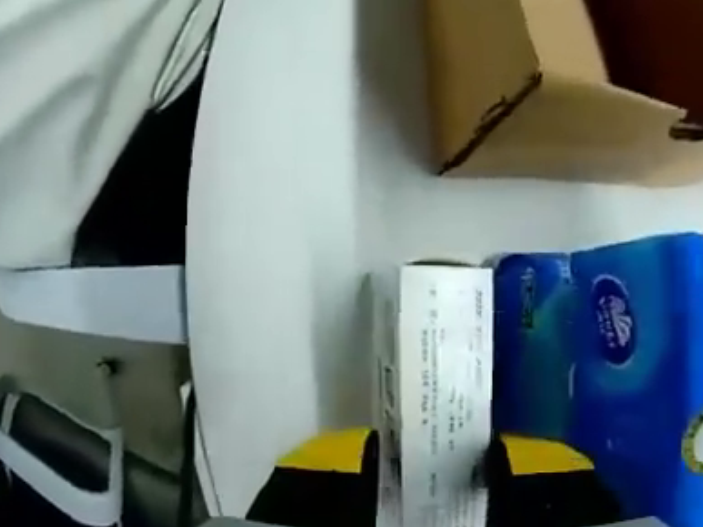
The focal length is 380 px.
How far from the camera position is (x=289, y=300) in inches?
6.37

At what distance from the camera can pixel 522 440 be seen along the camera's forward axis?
0.305 feet

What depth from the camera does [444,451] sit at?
0.290 ft

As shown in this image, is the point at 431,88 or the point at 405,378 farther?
the point at 431,88

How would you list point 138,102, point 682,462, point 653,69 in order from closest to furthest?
point 682,462, point 653,69, point 138,102

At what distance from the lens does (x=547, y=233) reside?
0.174m

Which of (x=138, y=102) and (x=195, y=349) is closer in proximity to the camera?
(x=195, y=349)

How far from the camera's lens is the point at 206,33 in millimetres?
227

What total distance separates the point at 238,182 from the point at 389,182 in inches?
2.68

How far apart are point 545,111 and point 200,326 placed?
0.156m

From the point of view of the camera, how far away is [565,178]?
0.173 m

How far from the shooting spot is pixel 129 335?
0.781 feet

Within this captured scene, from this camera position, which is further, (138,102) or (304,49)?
(138,102)

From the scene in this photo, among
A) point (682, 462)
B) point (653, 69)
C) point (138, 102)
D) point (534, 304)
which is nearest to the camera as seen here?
point (682, 462)

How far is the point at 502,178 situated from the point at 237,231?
0.417 ft

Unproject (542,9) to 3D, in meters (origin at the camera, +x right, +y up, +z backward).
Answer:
(0.113, 0.163, -0.181)

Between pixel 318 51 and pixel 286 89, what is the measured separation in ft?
0.089

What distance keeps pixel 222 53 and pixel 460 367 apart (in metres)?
0.180

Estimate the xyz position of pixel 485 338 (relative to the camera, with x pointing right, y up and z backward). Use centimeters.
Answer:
(3.6, -2.1, -9.7)

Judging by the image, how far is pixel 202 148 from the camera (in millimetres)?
163

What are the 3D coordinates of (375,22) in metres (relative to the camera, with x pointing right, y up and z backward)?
(0.007, 0.128, -0.175)

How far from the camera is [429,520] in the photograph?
0.083 m

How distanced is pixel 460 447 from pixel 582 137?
0.112 metres
